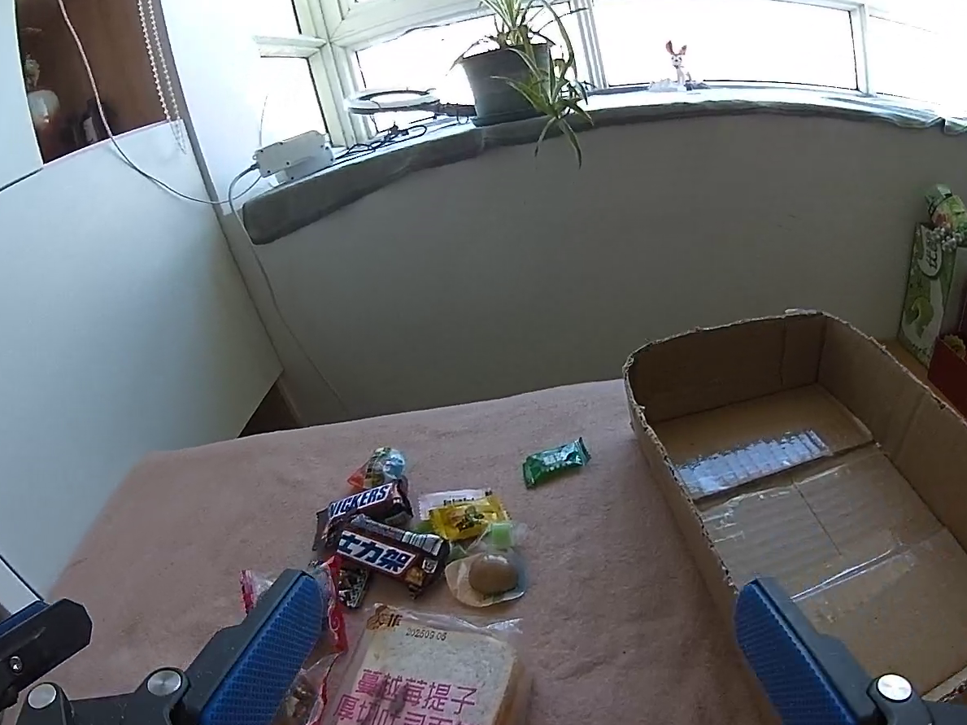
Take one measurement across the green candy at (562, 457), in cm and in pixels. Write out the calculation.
Actual span ≈ 4.6 cm
Edge pixels: (523, 474), (586, 448)
Span in the image = √((586 - 523)² + (474 - 448)²) = 68 px
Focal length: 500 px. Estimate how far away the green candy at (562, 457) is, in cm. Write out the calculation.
Distance from the camera = focal length · actual span / span in the image = 500 · 4.6 / 68 = 33.8 cm
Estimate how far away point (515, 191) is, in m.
0.656
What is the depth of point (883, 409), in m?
0.266
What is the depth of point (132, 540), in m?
0.364
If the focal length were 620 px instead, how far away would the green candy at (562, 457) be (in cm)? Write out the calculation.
Distance from the camera = focal length · actual span / span in the image = 620 · 4.6 / 68 = 41.9 cm
